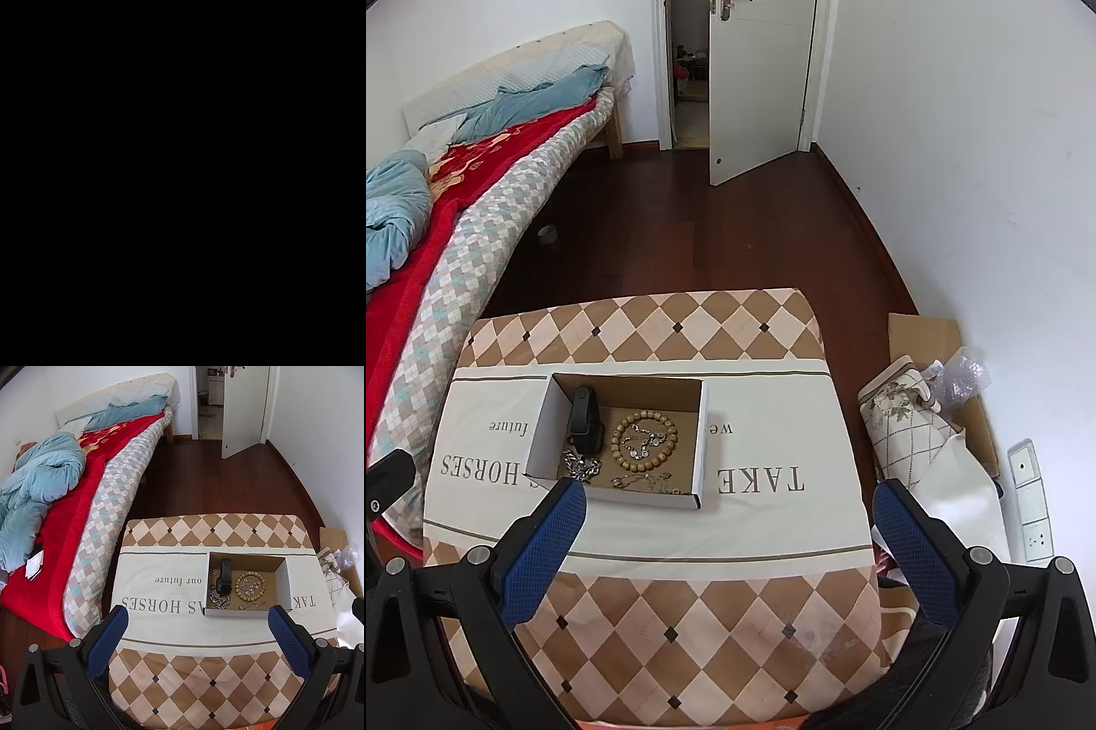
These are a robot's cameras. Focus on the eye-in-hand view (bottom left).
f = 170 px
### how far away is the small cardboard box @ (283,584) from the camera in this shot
The small cardboard box @ (283,584) is at a depth of 0.320 m.

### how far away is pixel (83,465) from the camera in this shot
Pixel (83,465) is at a depth of 0.591 m.

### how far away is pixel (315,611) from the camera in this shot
Pixel (315,611) is at a depth of 0.310 m.

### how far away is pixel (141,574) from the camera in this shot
Pixel (141,574) is at a depth of 0.420 m.

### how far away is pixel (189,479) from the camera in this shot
Pixel (189,479) is at a depth of 1.346 m.

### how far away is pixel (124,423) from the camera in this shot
Pixel (124,423) is at a depth of 1.188 m.

